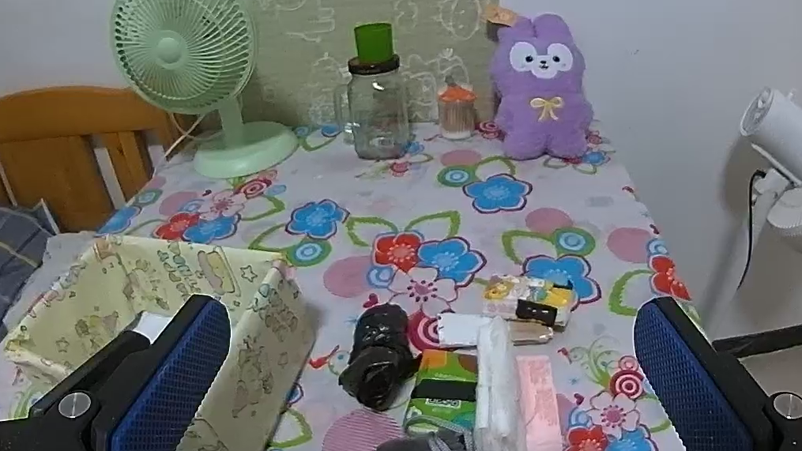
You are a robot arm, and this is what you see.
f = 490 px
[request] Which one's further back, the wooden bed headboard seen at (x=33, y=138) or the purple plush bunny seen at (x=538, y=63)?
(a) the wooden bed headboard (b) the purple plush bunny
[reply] a
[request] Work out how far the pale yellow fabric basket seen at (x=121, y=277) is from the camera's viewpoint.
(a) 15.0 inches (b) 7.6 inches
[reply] a
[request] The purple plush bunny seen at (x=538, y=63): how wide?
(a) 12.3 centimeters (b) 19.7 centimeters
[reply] a
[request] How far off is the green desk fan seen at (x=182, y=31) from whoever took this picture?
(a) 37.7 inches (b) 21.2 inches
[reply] b
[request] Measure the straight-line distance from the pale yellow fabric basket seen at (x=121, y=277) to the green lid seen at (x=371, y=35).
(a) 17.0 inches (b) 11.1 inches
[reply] a
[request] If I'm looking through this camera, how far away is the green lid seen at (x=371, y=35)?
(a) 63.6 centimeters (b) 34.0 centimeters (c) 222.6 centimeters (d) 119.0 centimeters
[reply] a
